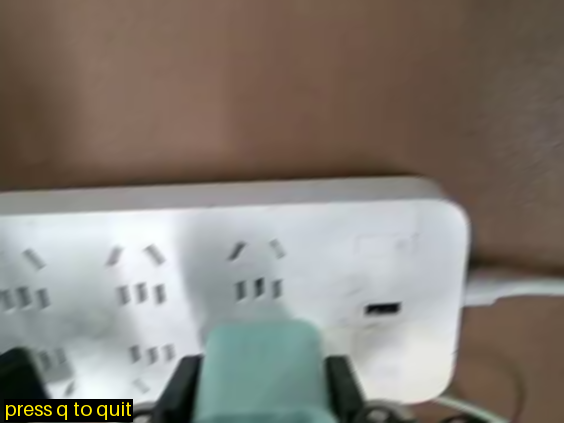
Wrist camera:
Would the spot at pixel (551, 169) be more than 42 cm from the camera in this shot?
no
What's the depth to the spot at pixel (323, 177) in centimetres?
17.1
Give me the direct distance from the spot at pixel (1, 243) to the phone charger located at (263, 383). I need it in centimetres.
9.7
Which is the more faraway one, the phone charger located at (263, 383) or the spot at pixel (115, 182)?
spot at pixel (115, 182)
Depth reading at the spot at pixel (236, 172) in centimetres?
16.9
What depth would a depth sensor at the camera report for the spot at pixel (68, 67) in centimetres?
15.5
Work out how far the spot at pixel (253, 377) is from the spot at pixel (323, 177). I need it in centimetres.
7.7
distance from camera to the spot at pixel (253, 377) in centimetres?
13.2
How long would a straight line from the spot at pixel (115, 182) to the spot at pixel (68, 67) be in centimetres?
4.2
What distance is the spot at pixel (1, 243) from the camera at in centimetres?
14.9
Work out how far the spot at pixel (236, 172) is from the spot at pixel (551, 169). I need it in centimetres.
12.3
